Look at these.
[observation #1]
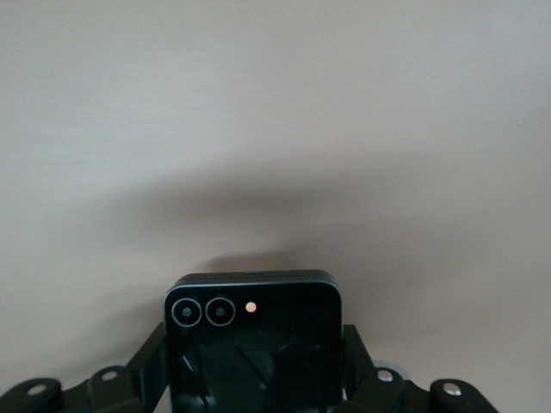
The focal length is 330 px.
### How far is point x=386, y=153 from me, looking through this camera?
around 202 millimetres

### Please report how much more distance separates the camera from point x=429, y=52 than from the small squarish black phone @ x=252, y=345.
around 64 millimetres

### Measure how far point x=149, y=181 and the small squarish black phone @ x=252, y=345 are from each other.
around 104 millimetres

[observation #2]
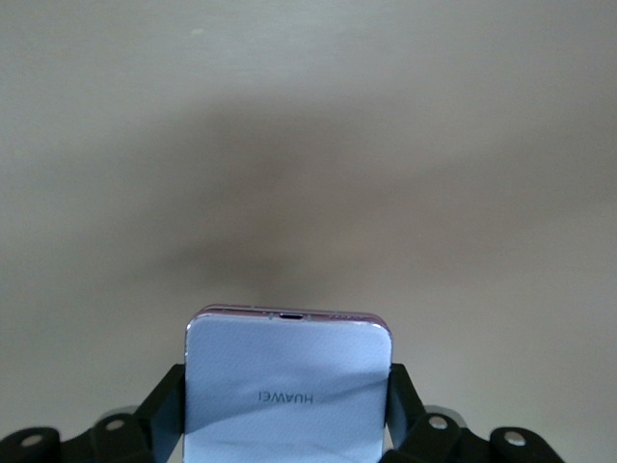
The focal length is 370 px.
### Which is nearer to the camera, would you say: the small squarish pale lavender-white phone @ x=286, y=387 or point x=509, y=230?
the small squarish pale lavender-white phone @ x=286, y=387

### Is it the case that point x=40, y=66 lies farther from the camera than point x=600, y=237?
nope

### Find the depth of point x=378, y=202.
around 254 millimetres

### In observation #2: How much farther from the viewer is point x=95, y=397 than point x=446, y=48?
around 67 millimetres

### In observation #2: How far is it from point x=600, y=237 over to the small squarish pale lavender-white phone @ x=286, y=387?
around 288 millimetres

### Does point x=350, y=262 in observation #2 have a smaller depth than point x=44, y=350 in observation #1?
nope

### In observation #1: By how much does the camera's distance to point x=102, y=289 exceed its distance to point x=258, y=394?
around 48 millimetres

